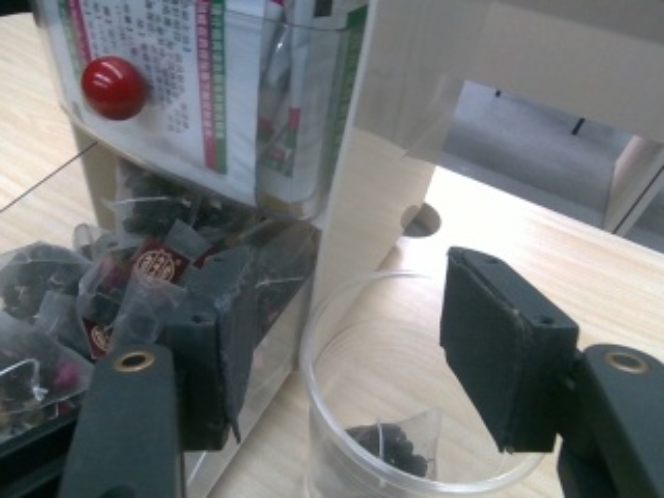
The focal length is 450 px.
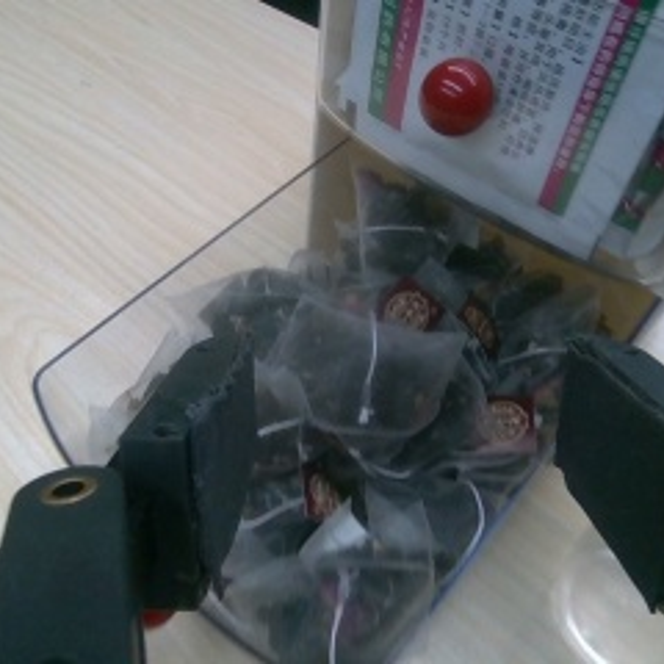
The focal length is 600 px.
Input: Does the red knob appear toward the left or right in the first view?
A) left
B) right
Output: A
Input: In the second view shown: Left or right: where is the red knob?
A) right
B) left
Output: A
